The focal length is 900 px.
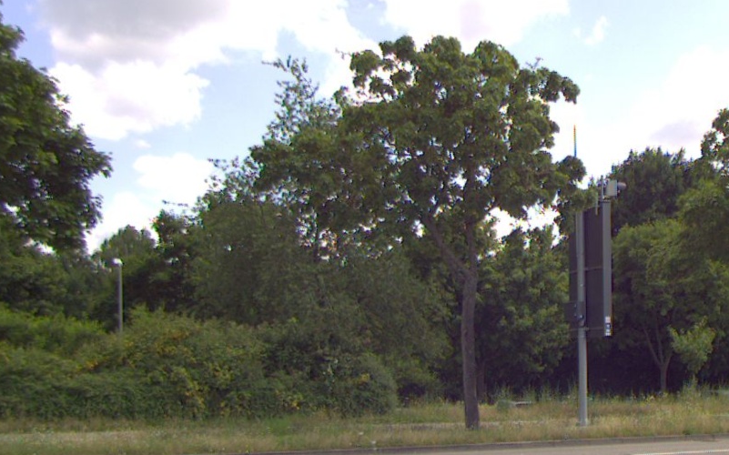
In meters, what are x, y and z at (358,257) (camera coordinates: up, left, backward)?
(-0.92, 0.13, -27.73)

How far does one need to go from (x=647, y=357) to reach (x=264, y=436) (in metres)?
38.7

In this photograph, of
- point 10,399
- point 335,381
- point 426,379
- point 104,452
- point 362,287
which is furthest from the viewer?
point 426,379

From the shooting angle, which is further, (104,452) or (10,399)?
(10,399)

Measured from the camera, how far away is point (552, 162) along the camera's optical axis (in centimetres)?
1972

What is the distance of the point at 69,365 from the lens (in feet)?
77.9

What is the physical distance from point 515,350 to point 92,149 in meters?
27.0

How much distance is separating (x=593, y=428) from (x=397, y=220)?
6663 millimetres

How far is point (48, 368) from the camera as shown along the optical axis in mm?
23272

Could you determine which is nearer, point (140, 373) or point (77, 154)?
point (77, 154)

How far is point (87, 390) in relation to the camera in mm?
23007

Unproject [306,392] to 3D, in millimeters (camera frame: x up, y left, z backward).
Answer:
(-4445, 1615, -25075)

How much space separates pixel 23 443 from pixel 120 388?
7.21m

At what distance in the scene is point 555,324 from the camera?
155 ft

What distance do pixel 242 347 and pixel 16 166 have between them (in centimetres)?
858

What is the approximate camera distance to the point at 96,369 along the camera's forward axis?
2389 cm

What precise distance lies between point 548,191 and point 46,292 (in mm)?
29649

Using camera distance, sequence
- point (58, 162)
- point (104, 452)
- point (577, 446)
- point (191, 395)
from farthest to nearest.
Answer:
point (191, 395) → point (58, 162) → point (577, 446) → point (104, 452)

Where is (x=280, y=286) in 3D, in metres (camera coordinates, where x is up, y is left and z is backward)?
(-1.71, 2.40, -26.98)

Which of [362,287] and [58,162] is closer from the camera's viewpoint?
[58,162]

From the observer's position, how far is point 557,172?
18.5m

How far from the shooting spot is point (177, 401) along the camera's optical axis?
23.7m

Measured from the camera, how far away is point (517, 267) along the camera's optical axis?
4103 cm
